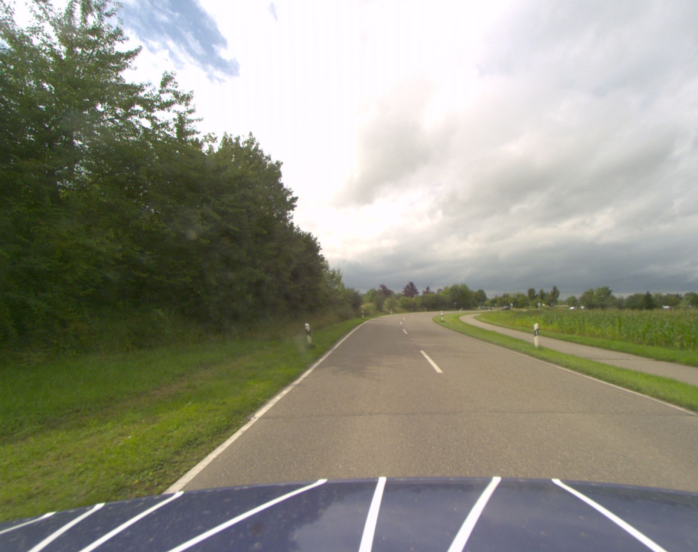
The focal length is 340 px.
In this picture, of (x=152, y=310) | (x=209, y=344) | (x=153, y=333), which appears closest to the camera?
(x=153, y=333)

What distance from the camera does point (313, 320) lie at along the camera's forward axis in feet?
91.6

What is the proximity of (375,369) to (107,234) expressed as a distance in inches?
396

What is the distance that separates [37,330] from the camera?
392 inches

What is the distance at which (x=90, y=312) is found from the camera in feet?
41.8

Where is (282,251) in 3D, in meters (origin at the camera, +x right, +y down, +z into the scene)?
(-3.62, -1.31, 19.84)

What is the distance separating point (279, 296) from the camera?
21330 millimetres

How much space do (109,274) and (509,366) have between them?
48.7ft

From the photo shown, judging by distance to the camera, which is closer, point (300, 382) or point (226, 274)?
point (300, 382)

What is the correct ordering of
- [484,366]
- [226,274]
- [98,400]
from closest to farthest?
[98,400], [484,366], [226,274]

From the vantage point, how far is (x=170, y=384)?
298 inches

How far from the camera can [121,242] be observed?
46.9 feet

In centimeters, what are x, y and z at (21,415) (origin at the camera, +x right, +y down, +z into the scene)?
(-459, 199, 512)

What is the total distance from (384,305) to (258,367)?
2479 inches

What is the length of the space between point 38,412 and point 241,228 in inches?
472

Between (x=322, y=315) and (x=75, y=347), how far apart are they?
2149 cm

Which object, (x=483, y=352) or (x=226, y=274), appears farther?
(x=226, y=274)

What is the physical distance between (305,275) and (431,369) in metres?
15.6

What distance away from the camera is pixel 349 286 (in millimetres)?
47363

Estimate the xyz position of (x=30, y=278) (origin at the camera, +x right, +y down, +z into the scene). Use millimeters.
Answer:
(-9100, 128, 10839)

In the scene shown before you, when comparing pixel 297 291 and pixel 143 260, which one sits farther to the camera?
pixel 297 291

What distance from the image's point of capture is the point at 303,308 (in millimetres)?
26469

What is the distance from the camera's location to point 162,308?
15.1 metres
